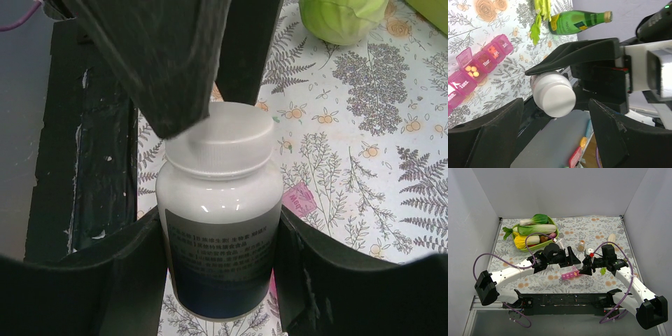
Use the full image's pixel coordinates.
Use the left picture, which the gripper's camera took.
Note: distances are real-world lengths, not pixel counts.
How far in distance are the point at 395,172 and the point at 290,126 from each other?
0.123 meters

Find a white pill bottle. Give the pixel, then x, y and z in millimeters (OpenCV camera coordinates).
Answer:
[220,244], at (-1, 26, 96)

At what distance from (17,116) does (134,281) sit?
1.317ft

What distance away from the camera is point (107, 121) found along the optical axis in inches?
13.94

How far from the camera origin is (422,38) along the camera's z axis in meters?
0.344

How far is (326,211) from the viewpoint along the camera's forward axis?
287mm

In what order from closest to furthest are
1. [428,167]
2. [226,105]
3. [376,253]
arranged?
1. [226,105]
2. [376,253]
3. [428,167]

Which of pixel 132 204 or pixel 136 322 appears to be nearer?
pixel 136 322

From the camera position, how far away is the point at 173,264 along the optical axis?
115mm

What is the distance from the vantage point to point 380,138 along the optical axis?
307mm

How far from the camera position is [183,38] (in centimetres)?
5.4

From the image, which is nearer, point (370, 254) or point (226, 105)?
point (226, 105)

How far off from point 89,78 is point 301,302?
400 millimetres

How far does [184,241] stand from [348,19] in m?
0.307

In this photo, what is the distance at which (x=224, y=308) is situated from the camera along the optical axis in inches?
4.57

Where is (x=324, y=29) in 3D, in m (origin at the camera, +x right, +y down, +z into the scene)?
(0.114, -0.162, 0.310)

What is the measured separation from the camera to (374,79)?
0.332 meters

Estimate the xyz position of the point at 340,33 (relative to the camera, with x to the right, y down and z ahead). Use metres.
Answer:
(0.131, -0.156, 0.310)
